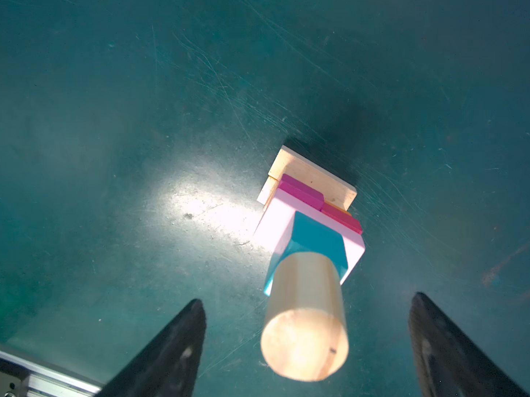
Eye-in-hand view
Tell me how to nudge the arm so it's aiming right at the magenta cube at [301, 191]. Right by 0.1 cm / up by 0.8 cm.
Is it the tan cylinder at [304, 321] or the teal cube at [316, 235] that's closer to the gripper fingers? The tan cylinder.
Give the along-axis distance from the fingertip plane to the magenta cube at [301, 191]. 7.0 cm.
